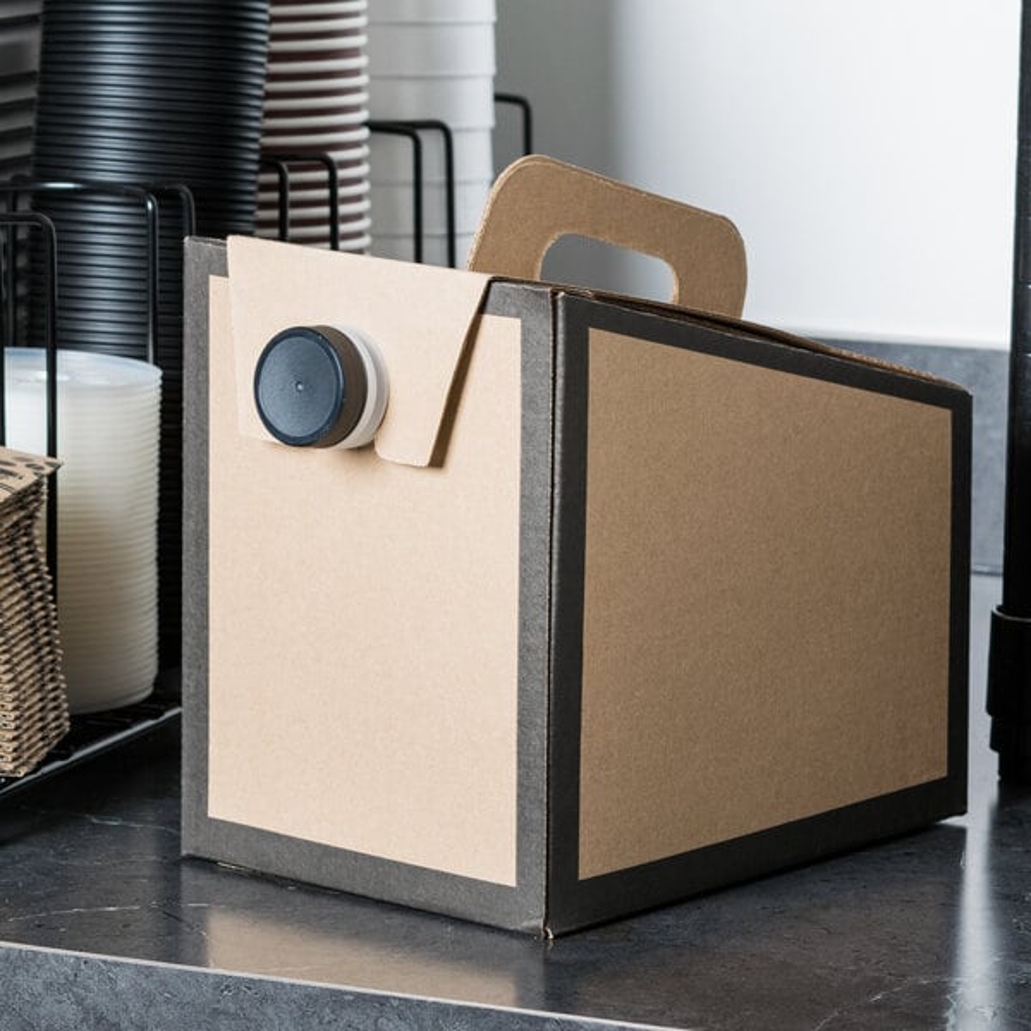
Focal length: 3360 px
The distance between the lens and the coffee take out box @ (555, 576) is 102.2 centimeters.
